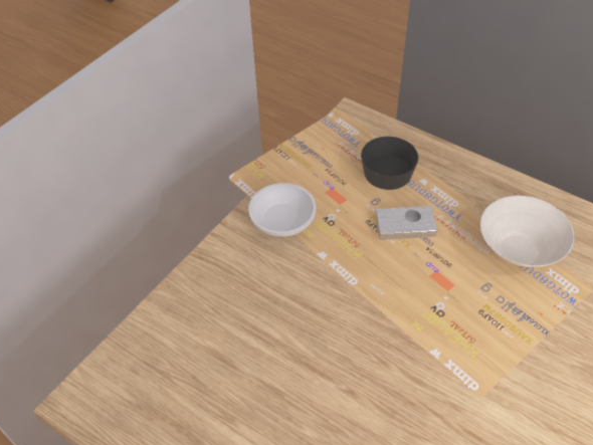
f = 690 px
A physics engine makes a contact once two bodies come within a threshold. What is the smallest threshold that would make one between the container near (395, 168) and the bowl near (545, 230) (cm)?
15.2 cm

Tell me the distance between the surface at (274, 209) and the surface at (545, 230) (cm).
45.9 cm

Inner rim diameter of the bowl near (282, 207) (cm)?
10.6 cm

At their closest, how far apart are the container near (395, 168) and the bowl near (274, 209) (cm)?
11.2 cm

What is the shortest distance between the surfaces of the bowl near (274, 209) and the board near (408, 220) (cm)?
10.5 cm

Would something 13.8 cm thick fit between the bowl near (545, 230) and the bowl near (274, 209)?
yes

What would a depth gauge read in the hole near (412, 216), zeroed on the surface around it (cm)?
1.4 cm

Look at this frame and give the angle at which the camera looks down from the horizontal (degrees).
50°

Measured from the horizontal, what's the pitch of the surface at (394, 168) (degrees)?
0°

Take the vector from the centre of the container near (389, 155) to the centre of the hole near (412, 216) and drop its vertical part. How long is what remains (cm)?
12.5 cm

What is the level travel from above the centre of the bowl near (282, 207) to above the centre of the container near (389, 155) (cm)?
22.0 cm

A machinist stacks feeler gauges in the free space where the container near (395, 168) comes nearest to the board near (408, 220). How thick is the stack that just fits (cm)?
5.4 cm

